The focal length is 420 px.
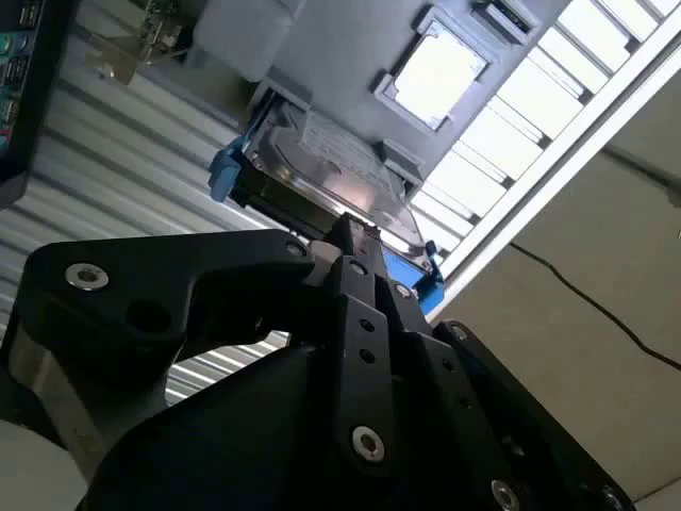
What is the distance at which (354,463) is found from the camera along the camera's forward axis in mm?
58

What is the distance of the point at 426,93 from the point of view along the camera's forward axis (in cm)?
28.1

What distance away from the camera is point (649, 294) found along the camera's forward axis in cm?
126.6

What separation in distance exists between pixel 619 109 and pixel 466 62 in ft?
0.429

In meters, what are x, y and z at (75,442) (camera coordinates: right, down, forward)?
(-0.041, 0.028, 0.064)

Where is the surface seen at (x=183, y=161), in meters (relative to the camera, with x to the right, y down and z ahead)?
(-0.122, -0.076, 0.324)

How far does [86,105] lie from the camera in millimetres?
300

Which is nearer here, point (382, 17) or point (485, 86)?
point (382, 17)

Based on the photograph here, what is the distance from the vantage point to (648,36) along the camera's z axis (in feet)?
0.935

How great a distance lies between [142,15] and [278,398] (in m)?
0.294

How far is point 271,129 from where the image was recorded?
0.205m

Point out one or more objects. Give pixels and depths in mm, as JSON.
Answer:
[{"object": "disk", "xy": [331, 181], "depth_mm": 198}]

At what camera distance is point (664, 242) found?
115.7cm

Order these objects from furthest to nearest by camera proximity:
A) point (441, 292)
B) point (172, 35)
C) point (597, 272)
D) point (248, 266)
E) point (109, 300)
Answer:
point (597, 272), point (172, 35), point (441, 292), point (248, 266), point (109, 300)

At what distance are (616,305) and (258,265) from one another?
1.484 meters

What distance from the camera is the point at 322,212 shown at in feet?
0.594

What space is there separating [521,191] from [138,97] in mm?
303

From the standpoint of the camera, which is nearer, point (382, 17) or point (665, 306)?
point (382, 17)
